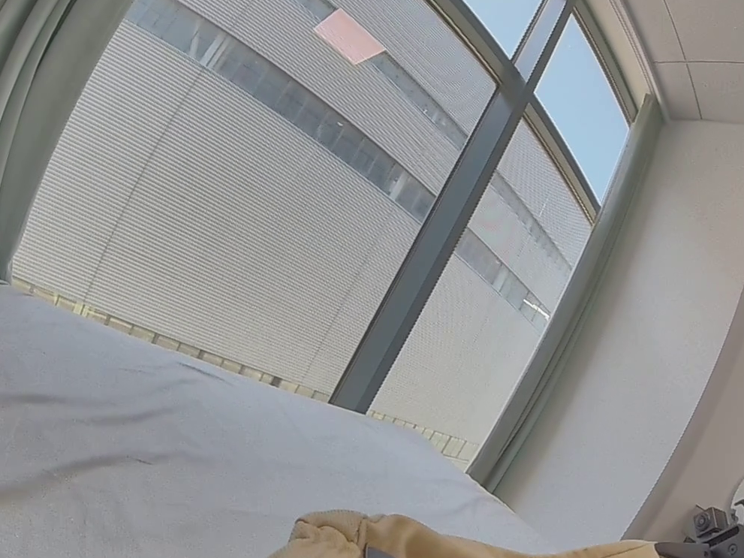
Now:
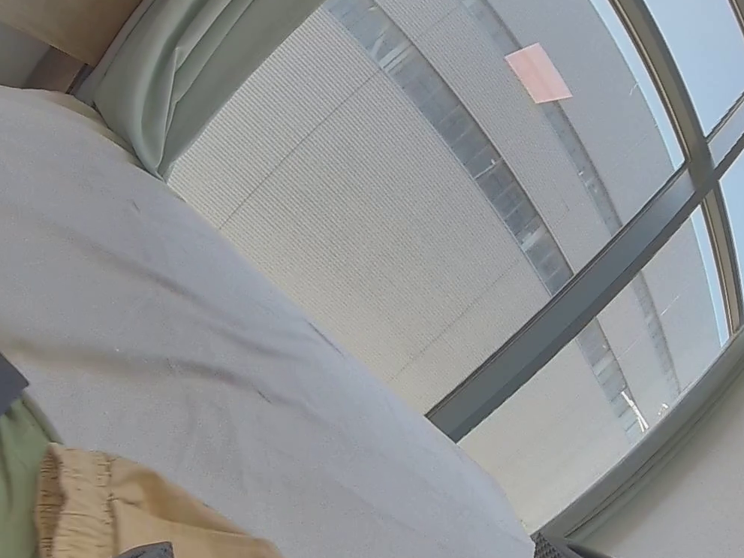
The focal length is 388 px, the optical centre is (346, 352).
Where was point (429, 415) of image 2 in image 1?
[335, 392]
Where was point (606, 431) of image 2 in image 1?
[516, 336]
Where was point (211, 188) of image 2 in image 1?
[55, 267]
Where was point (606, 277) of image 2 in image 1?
[457, 203]
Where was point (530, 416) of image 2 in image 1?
[430, 356]
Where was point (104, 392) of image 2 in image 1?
[9, 519]
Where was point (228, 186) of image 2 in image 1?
[70, 260]
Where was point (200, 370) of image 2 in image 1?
[81, 463]
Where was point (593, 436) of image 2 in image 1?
[498, 351]
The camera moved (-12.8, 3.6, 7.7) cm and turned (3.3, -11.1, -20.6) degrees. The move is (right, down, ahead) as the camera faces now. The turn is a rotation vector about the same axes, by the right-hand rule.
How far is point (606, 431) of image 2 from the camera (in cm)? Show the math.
Same point in image 1: (516, 336)
Lens distortion: too large to triangulate
Estimated depth ≈ 166.4 cm
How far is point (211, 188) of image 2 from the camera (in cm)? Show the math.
Same point in image 1: (55, 267)
Lens distortion: too large to triangulate
Estimated depth ≈ 100.3 cm
